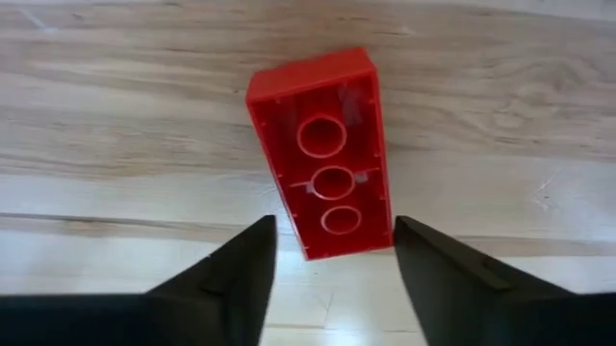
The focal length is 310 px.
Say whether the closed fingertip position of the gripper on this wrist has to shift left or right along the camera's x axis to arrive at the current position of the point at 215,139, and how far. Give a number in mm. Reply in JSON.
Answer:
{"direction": "left", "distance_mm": 43}

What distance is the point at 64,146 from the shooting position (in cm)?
10.7

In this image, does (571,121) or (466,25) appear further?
(571,121)

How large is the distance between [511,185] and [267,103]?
0.346 ft

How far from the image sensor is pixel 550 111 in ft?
0.345

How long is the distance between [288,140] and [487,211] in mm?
98

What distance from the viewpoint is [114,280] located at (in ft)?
0.508

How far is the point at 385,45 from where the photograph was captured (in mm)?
90

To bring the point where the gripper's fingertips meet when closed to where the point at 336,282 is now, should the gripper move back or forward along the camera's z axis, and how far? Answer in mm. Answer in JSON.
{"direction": "forward", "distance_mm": 52}

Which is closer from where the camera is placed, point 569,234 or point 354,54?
point 354,54

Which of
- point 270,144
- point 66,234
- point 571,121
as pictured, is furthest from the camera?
point 66,234

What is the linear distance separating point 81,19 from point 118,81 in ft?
0.058

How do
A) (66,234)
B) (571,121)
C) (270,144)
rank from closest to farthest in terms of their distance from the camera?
1. (270,144)
2. (571,121)
3. (66,234)

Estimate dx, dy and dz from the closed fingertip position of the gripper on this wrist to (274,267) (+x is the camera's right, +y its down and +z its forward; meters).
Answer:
(-0.021, 0.010, -0.010)

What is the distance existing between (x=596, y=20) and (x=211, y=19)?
0.108m

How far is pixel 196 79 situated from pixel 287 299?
0.125 metres

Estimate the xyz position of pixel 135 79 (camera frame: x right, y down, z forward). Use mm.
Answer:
(-53, -29, 94)

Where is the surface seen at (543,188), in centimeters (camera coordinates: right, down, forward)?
(9.6, 0.5, 12.7)

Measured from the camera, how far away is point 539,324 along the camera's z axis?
0.156 feet

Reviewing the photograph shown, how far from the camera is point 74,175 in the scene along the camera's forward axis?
4.53 inches

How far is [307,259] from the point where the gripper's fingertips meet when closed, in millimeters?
15

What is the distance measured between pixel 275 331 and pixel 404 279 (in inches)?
4.97

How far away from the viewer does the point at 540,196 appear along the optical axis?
13.0 cm

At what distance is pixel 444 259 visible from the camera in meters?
0.073

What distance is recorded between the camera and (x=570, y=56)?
0.094 metres

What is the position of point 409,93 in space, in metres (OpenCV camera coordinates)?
(0.032, -0.026, 0.100)
